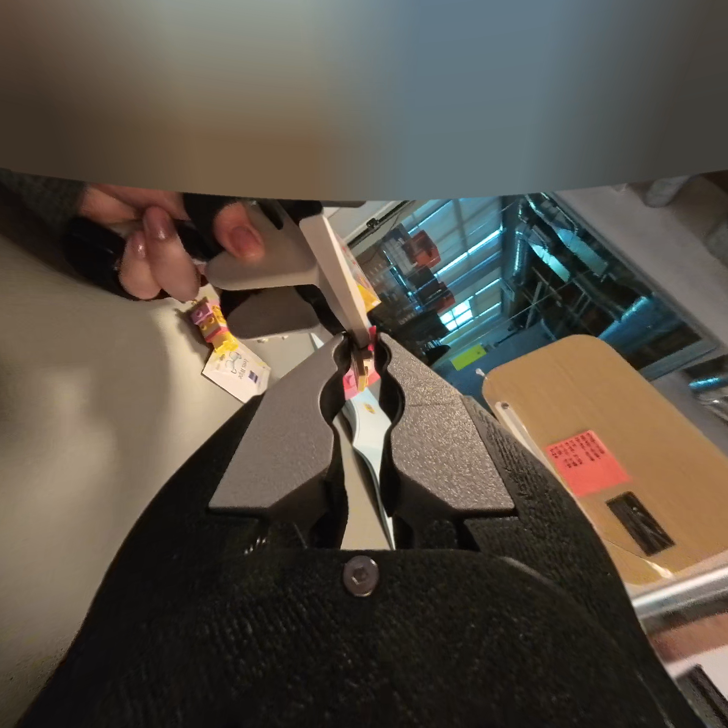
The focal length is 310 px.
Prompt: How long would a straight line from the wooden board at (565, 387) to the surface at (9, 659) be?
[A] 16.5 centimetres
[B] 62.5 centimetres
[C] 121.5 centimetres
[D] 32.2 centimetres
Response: [B]

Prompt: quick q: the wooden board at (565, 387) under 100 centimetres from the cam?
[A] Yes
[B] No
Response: [A]

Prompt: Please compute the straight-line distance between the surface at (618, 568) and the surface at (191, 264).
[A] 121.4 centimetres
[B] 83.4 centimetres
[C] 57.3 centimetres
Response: [C]

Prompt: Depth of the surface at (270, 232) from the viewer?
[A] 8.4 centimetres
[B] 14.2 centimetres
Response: [B]

